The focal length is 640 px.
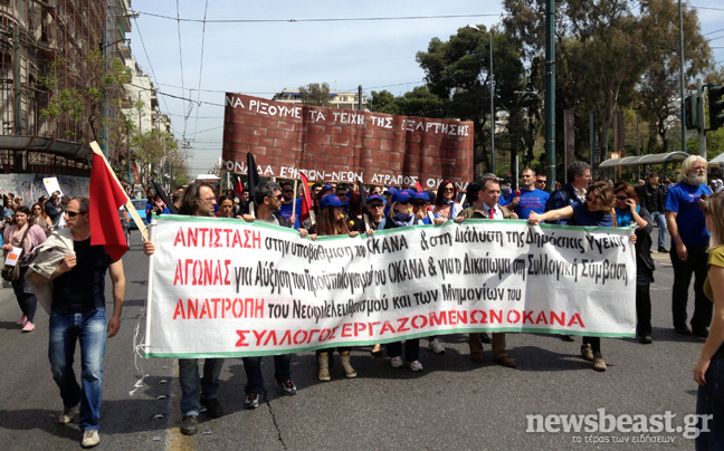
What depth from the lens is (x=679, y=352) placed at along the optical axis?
251 inches

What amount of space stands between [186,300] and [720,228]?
3.44 meters

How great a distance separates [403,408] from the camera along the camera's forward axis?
4.91 meters

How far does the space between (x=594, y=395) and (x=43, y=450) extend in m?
4.07

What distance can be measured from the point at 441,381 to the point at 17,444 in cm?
330

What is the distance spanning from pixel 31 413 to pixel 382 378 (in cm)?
286

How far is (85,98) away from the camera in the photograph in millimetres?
33188

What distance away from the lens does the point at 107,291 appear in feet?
37.8

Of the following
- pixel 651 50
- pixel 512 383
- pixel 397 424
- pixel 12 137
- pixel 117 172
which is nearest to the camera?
pixel 397 424

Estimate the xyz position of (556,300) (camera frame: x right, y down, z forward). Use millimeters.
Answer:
(1807, 699, 5926)

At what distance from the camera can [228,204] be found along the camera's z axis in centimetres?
788

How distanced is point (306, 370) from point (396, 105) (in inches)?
2468

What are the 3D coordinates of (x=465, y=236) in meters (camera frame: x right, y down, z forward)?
(0.95, 0.10, 5.88)

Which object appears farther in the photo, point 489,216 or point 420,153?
point 420,153

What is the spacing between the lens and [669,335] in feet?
23.3

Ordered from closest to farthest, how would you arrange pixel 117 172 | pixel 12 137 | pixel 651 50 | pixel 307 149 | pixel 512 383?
pixel 512 383 < pixel 307 149 < pixel 12 137 < pixel 651 50 < pixel 117 172

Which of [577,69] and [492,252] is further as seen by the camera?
[577,69]

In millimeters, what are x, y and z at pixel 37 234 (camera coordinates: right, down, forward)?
(-4256, 125, 8383)

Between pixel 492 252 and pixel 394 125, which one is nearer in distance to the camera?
pixel 492 252

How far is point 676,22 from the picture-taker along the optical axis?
3581 centimetres

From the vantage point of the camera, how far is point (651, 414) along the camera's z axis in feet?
15.3

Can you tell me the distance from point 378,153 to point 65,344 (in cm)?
626

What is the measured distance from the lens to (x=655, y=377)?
18.1 feet
